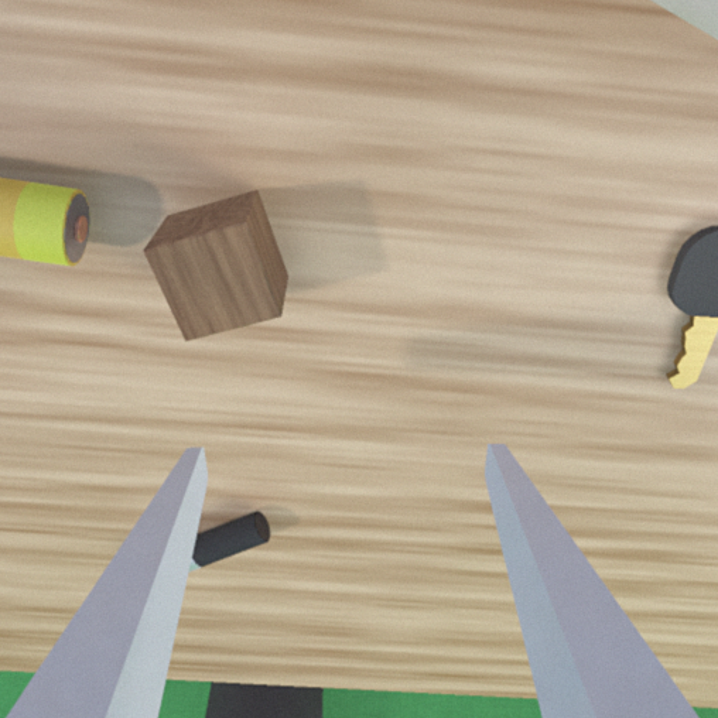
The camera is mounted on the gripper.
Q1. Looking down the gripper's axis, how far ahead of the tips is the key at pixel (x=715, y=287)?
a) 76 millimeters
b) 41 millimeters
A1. b

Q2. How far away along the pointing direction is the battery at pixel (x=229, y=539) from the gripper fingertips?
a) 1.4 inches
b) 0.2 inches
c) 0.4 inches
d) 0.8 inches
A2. a

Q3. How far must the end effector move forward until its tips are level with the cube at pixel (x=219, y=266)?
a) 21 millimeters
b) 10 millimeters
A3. a

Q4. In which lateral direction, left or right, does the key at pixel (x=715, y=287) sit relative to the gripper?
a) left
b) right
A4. b

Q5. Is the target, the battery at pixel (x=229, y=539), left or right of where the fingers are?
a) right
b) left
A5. b

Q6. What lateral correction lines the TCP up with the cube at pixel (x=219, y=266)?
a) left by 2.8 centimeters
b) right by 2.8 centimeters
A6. a

